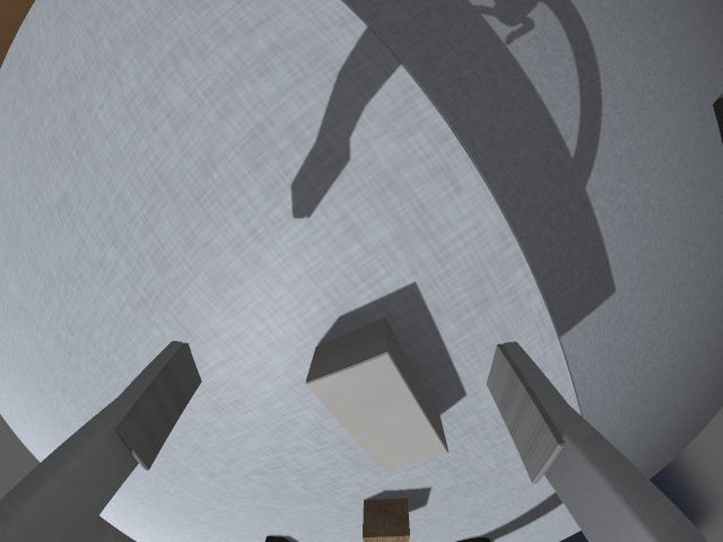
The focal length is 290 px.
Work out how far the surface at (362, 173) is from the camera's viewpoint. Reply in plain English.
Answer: 126 millimeters.
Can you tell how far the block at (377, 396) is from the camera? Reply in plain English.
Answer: Roughly 128 millimeters.
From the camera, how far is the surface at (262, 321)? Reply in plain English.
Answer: Roughly 153 millimeters.
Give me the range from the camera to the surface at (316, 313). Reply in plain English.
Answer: It's about 150 millimeters away.
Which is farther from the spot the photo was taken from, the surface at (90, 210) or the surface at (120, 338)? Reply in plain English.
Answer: The surface at (120, 338), by depth.
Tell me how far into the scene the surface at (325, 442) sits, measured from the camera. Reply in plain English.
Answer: About 186 millimeters.
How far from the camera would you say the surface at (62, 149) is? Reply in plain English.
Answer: Roughly 118 millimeters.
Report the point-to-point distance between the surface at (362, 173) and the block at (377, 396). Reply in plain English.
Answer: 102 millimeters or so.
